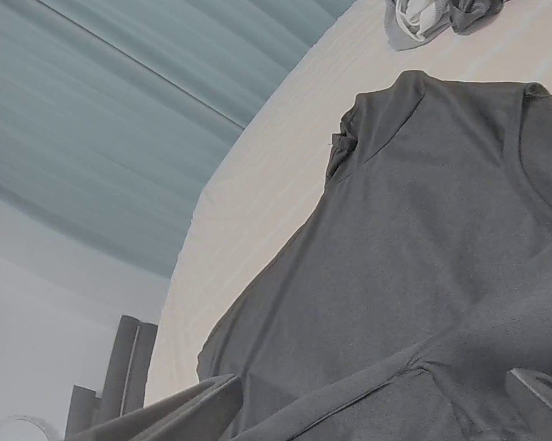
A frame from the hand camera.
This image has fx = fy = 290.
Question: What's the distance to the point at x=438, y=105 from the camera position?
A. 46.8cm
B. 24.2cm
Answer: B

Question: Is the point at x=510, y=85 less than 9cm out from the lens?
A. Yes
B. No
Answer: B

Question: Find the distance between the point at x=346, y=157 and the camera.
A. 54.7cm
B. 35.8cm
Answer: B

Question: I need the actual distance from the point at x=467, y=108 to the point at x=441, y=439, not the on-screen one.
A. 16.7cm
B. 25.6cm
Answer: B

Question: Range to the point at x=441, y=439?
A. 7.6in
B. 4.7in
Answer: B

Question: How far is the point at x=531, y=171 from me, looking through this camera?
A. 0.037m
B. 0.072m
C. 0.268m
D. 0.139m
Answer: D

